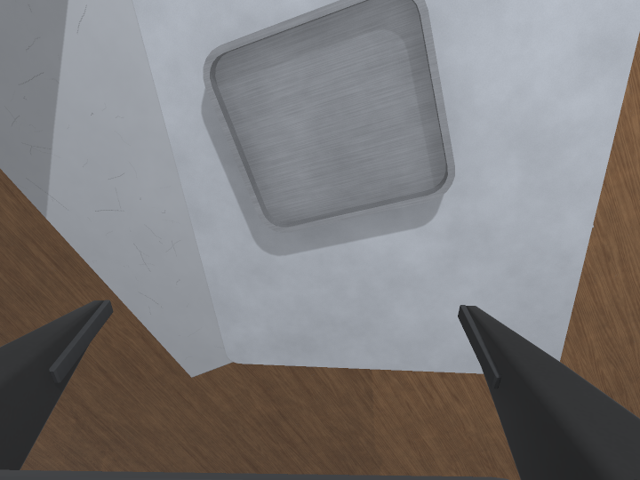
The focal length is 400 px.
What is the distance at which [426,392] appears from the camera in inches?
54.84

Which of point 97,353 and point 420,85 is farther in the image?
point 97,353

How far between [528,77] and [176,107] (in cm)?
31.8

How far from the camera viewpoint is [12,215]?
1.299m

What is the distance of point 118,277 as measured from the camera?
0.501m

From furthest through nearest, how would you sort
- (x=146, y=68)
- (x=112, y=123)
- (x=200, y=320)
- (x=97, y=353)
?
(x=97, y=353) → (x=200, y=320) → (x=112, y=123) → (x=146, y=68)

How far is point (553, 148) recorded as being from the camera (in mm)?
354

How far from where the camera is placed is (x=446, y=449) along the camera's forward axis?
1514 millimetres

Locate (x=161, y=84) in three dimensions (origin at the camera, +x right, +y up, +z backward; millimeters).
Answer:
(-151, 148, -379)

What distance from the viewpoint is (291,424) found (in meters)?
1.581

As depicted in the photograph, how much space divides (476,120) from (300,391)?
1332mm

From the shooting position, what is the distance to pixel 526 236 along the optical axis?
1.298 feet

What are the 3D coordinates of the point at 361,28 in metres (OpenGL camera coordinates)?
(0.034, 0.175, -0.330)

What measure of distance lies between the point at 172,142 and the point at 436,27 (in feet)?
0.879

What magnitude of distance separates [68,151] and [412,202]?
36.5 centimetres

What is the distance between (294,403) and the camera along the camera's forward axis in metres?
1.519

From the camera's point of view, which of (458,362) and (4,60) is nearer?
(4,60)
